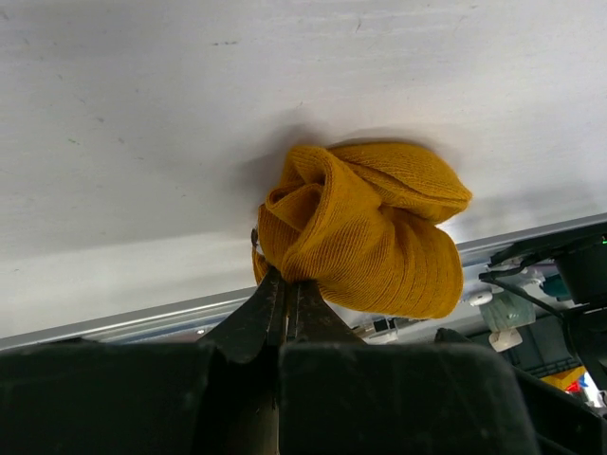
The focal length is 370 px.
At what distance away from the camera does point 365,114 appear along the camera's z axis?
0.345 ft

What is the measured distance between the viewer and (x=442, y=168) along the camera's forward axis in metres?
0.129

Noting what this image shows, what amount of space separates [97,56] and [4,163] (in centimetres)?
4.3

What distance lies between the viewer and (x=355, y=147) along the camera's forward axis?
0.391 feet

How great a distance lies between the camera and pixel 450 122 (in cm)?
12.0

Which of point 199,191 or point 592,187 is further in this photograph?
point 592,187

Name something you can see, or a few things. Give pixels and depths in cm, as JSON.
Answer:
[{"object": "mustard orange sock", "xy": [365, 227], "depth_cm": 12.1}]

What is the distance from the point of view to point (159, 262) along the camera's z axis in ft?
0.576

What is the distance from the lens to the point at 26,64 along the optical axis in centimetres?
6.6

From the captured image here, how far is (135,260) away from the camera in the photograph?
16.5 cm

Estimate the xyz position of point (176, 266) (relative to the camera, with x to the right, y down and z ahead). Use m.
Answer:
(-0.065, 0.017, 0.187)

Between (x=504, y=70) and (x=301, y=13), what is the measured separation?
0.210 ft

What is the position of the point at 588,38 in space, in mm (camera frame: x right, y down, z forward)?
(74, -51, 97)

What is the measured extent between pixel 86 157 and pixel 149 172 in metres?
0.017

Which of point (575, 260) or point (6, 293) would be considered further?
point (575, 260)

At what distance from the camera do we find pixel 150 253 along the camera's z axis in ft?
0.533

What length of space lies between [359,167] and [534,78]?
57mm
